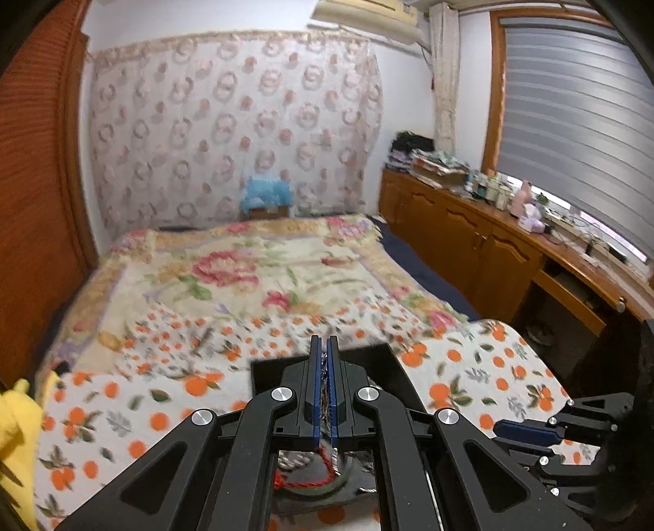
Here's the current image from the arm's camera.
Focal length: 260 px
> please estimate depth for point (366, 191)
Point (366, 191) sits about 215.2 cm away.
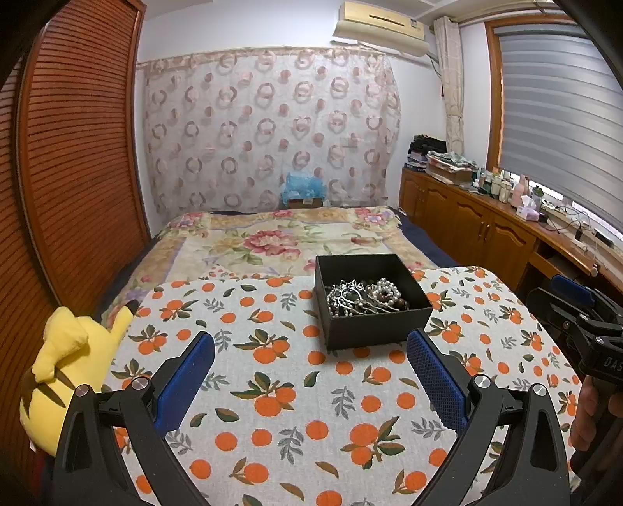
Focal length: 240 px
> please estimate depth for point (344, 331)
Point (344, 331) sits about 25.3 cm away.
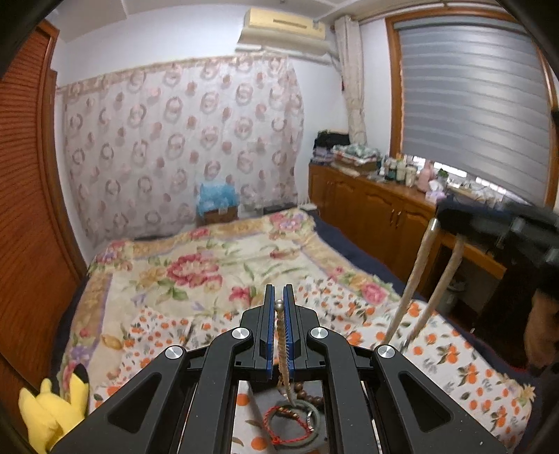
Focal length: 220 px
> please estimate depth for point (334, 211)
Point (334, 211) sits about 199.0 cm away.
